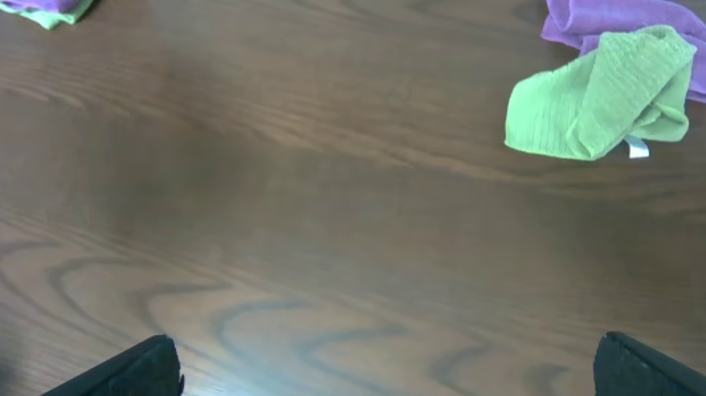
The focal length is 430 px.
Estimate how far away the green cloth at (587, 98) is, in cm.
46.1
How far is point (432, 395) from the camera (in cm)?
41.3
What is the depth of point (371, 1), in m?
0.599
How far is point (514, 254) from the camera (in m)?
0.455
